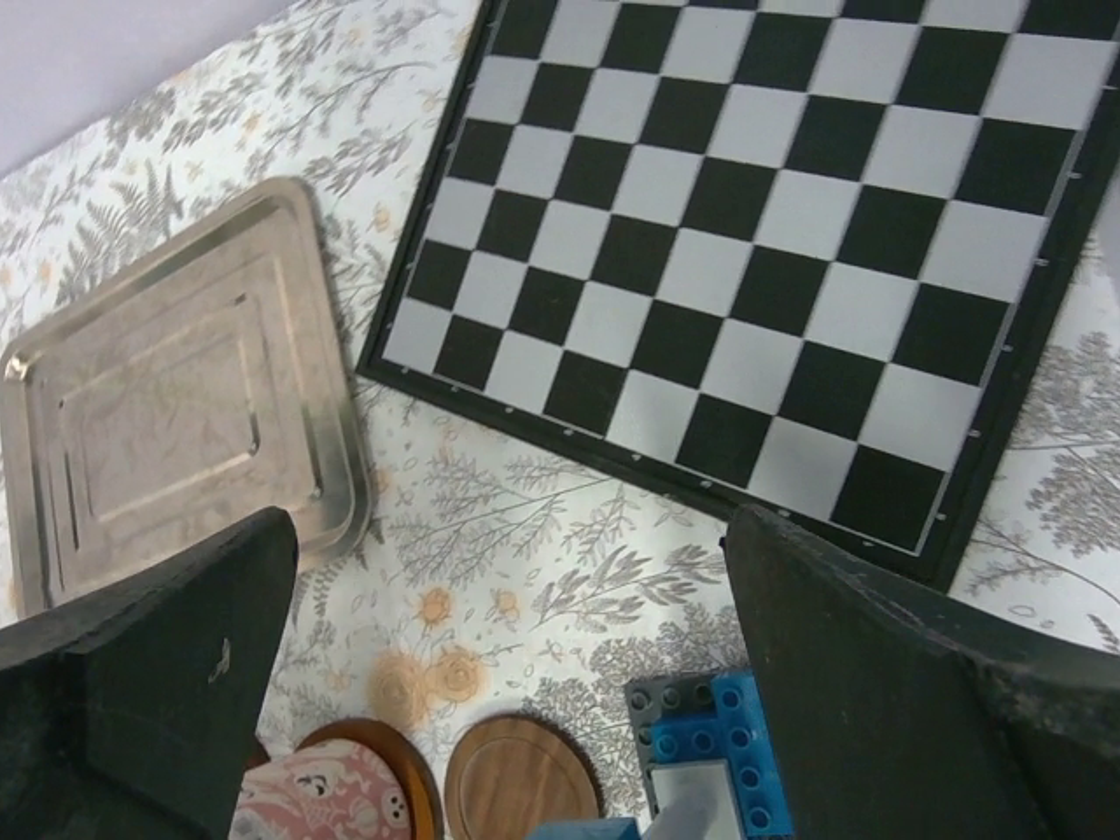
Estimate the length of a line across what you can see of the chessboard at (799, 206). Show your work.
True size ≈ 31.5 cm
Opposite edges: (456, 84), (1061, 300)
Size in pixels = √((1061 − 456)² + (300 − 84)²) = 642 px
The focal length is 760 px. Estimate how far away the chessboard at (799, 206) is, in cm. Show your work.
Depth = focal length × true size / size in pixels = 760 × 31.5 / 642 = 37.3 cm
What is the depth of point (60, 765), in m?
0.073
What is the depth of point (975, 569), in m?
0.309
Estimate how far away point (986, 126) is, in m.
0.306
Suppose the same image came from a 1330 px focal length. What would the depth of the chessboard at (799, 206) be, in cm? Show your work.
Depth = focal length × true size / size in pixels = 1330 × 31.5 / 642 = 65.3 cm
